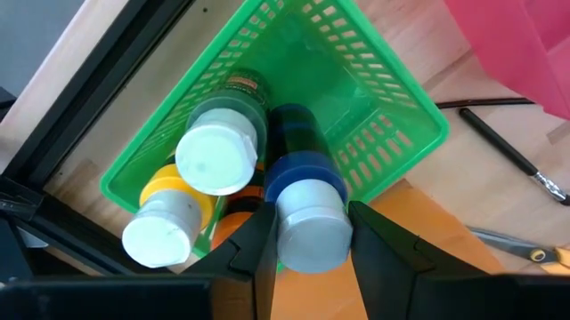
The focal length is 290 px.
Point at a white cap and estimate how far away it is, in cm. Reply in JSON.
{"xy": [216, 155], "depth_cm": 9.9}
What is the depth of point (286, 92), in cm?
18.7
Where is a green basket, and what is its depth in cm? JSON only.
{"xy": [309, 41], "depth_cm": 17.4}
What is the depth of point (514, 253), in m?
0.256
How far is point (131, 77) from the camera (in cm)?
17.8
